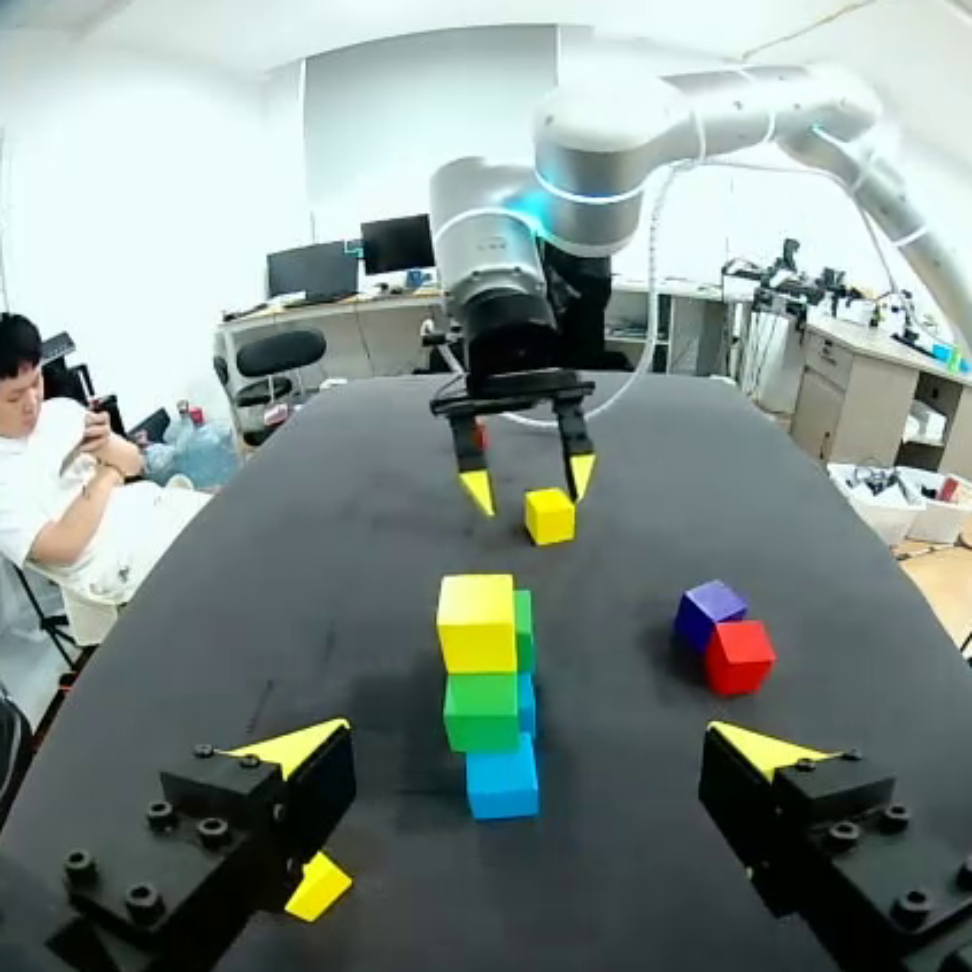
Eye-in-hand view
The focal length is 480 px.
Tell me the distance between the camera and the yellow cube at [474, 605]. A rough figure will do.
19 cm
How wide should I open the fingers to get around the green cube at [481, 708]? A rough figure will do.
3 cm
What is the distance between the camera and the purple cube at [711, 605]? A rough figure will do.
27 cm
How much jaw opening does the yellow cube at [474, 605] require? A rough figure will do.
3 cm
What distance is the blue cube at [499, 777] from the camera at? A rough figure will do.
19 cm
